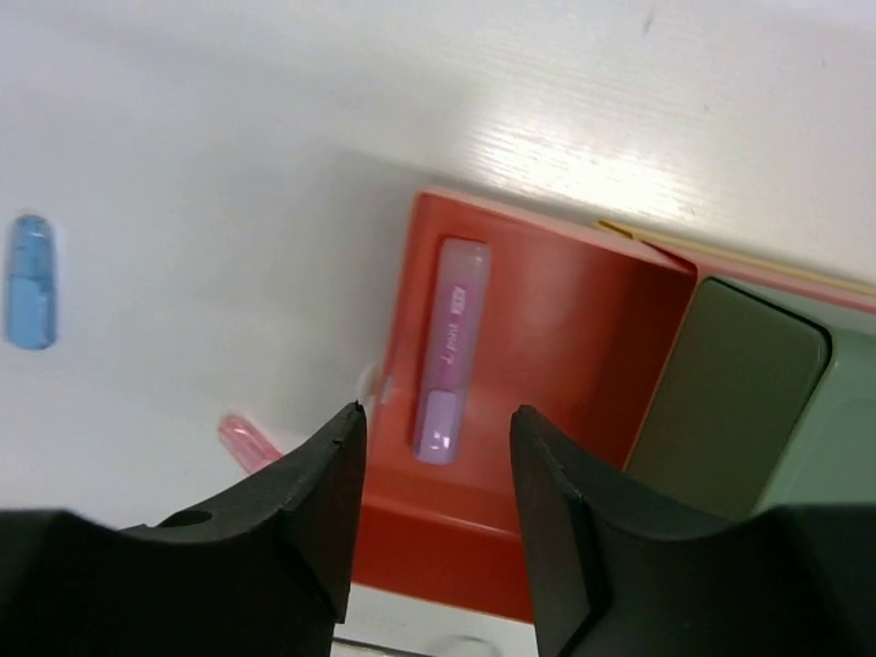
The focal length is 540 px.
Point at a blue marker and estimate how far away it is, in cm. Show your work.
Pixel: (32, 314)
Edge pixels: (30, 215), (30, 349)
Size in pixels = 349 - 215 = 134 px
Physical size: about 8.6 cm
Distance = focal length * physical size / size in pixels = 540 * 8.6 / 134 = 34.7 cm
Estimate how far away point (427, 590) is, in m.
0.259
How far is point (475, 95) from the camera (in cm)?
30.5
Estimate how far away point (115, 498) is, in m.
0.393
